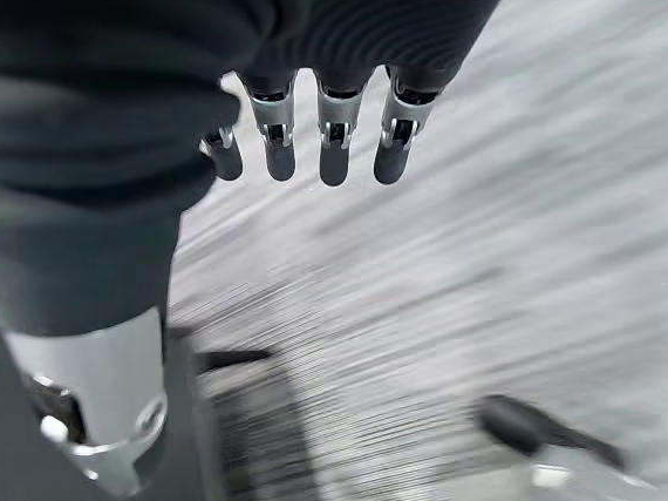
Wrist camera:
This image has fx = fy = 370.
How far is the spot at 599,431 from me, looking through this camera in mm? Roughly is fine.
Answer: 495 millimeters
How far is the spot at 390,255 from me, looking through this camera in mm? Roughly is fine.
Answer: 662 millimeters
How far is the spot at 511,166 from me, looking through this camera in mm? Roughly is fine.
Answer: 607 millimeters
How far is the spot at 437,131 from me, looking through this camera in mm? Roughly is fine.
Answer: 669 millimeters
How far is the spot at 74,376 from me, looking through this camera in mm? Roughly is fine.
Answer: 66 millimeters
